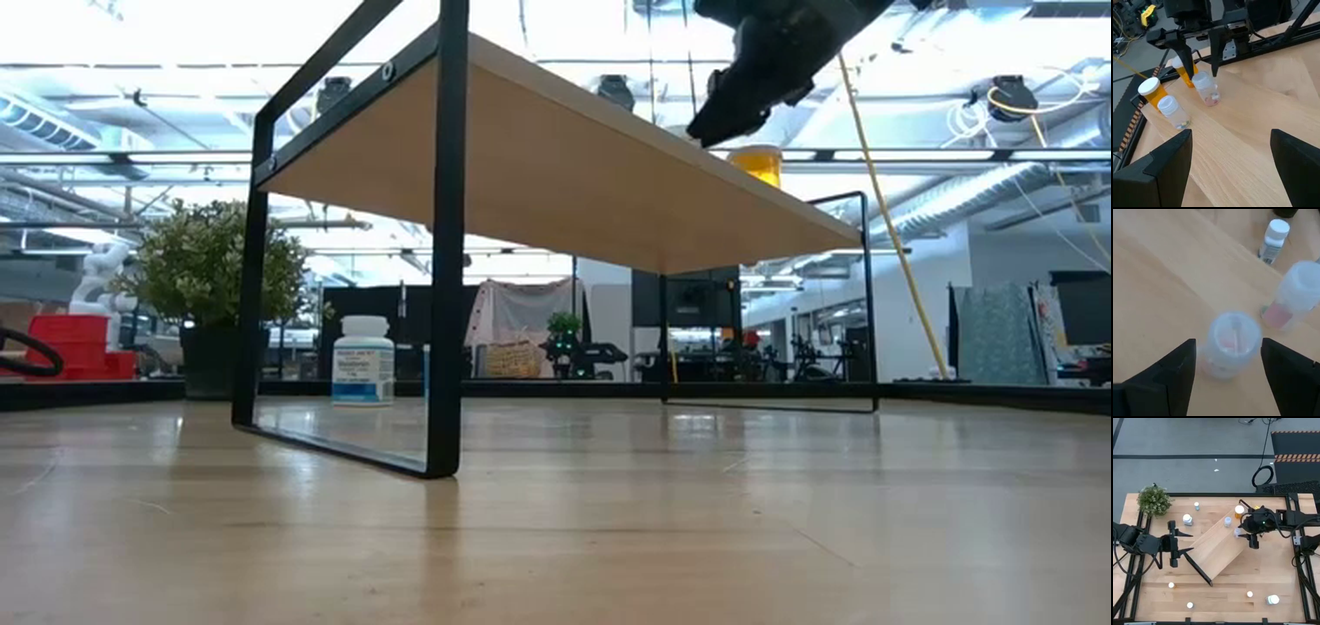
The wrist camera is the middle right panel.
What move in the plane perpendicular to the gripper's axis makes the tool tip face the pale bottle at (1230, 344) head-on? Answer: Right by 0 millimetres; up by 4 millimetres.
